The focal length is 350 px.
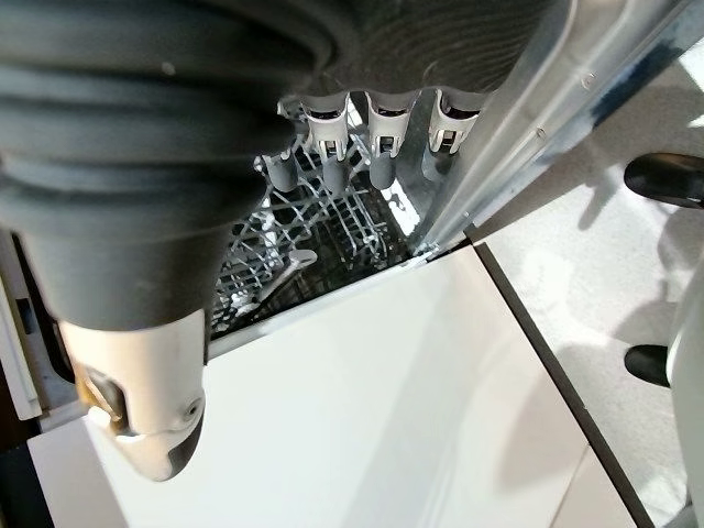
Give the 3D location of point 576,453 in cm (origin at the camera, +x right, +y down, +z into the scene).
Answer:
(45.2, 32.4, 65.1)

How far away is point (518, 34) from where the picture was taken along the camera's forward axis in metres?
0.077

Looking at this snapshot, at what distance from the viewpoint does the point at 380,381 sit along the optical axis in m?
0.511

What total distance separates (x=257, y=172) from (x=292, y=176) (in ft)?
0.496

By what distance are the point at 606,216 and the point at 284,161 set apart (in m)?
0.663

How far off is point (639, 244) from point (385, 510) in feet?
1.952

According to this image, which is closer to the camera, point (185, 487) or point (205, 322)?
point (205, 322)

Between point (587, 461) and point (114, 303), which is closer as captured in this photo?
point (114, 303)

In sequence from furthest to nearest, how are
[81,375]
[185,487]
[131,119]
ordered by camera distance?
[185,487] > [81,375] > [131,119]

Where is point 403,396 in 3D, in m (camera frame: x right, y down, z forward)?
(0.101, 0.173, 0.518)

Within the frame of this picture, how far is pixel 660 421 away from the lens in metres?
0.635

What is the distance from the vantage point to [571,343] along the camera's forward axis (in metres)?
0.726

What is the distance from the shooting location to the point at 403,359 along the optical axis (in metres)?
0.548

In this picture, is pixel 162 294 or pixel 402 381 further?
pixel 402 381

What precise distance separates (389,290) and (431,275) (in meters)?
0.116

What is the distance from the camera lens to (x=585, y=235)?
651mm

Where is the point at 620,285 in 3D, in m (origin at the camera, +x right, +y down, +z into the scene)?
(0.515, 0.008, 0.628)

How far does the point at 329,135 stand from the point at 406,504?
18.57 inches

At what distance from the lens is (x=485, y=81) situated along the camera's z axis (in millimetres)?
90

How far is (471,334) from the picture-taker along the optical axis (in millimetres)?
651

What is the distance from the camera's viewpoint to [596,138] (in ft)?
1.958

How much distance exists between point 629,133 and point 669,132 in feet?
0.167

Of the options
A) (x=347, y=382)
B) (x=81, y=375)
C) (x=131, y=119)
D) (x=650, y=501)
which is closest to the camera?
(x=131, y=119)
